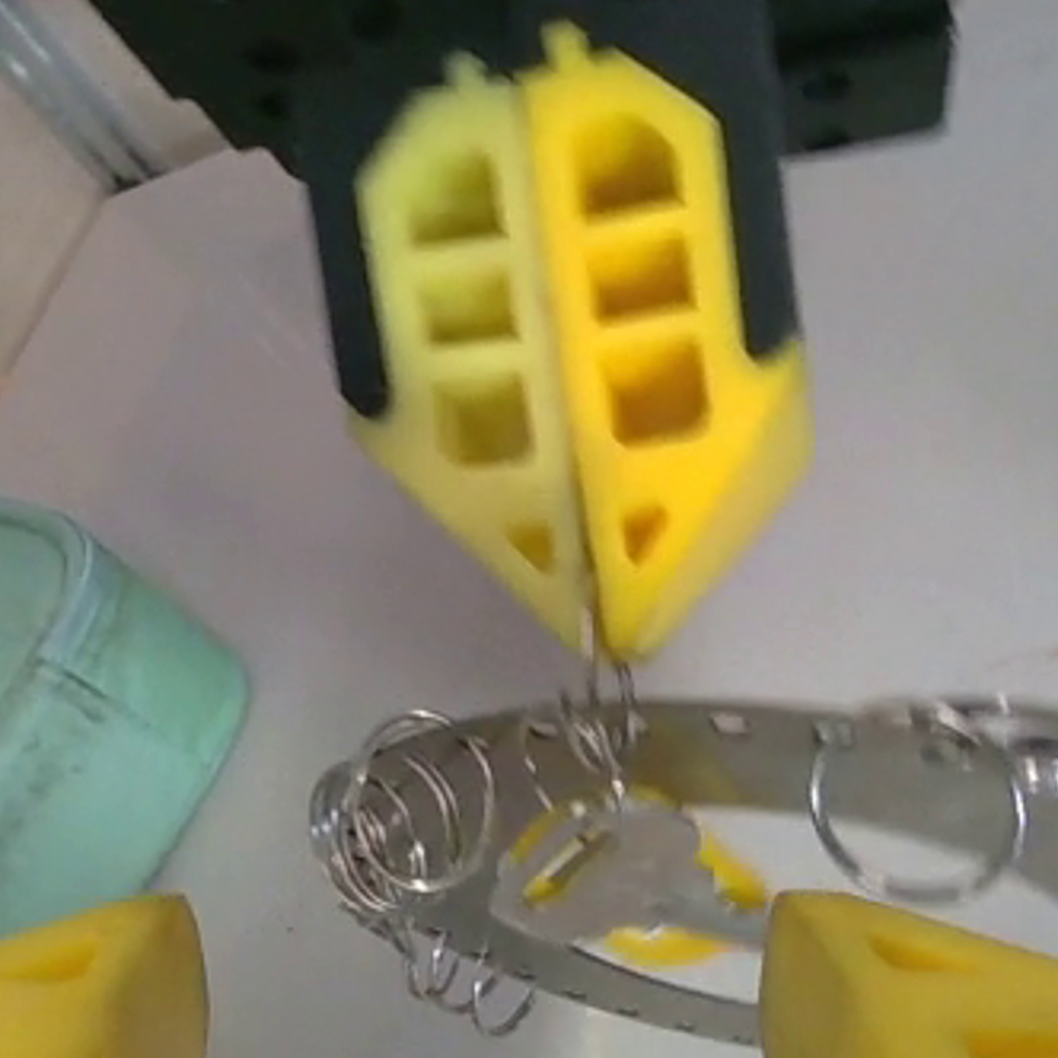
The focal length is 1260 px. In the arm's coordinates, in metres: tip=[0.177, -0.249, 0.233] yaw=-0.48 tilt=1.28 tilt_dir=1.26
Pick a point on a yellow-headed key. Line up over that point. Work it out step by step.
Yellow-headed key: at (626, 868)
Where the gripper would land: below the picture
Error right in the picture: about -0.007 m
Error up in the picture: about 0.030 m
Picture right, in the arm's axes = (cos(yaw), sin(yaw)) = (cos(-0.48), sin(-0.48)) = (0.887, -0.462)
Picture up, in the arm's axes = (-sin(yaw), cos(yaw)) = (0.462, 0.887)
Move = error right * picture right + error up * picture up = -0.007 * (0.887, -0.462) + 0.030 * (0.462, 0.887) = (0.008, 0.030) m
Target = tip + move = (0.177, -0.249) + (0.008, 0.030) = (0.185, -0.219) m
Distance to move = sqrt(0.008^2 + 0.030^2) = 0.031 m
Lined up before the move (within 0.02 m)? 0.031 >= 0.02, so no
